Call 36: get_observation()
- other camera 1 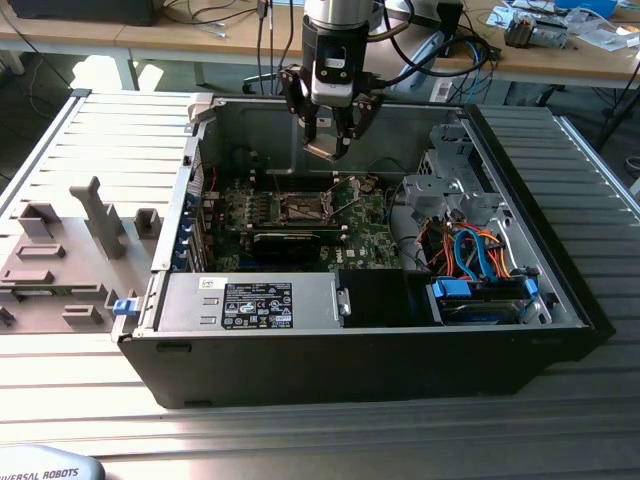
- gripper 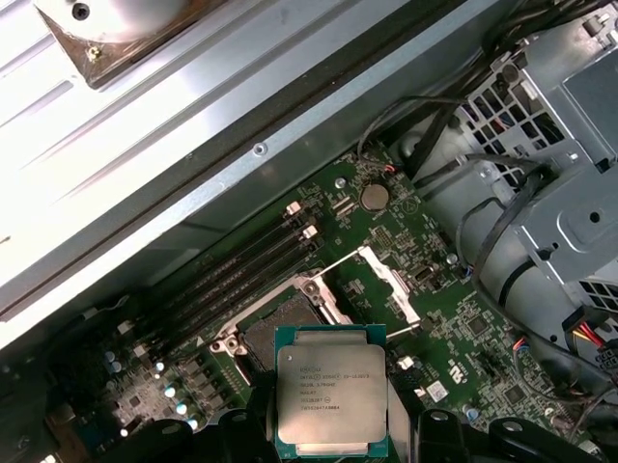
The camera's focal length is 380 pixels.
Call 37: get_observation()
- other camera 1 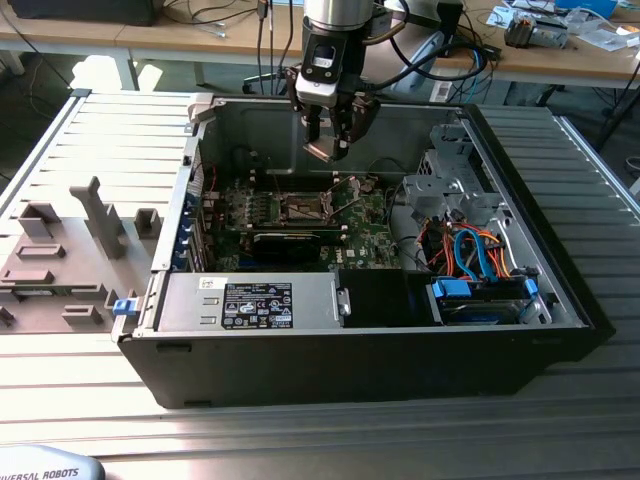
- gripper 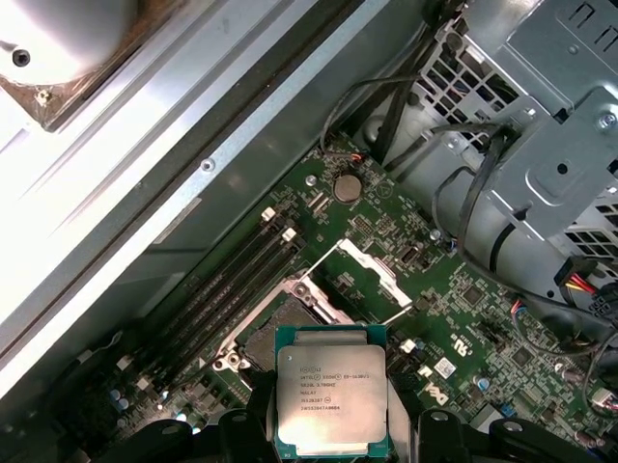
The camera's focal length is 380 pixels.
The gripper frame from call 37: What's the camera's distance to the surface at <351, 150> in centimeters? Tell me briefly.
Maybe 28.6 cm.
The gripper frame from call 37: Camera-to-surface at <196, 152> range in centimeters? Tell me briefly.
13.9 cm, roughly.
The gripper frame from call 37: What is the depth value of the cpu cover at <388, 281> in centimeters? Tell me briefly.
About 28.4 cm from the camera.
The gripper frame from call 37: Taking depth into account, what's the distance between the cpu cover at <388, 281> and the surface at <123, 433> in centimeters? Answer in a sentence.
That's roughly 22.9 cm.
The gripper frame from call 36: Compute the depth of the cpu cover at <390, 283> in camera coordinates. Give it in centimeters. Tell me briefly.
28.3 cm or so.
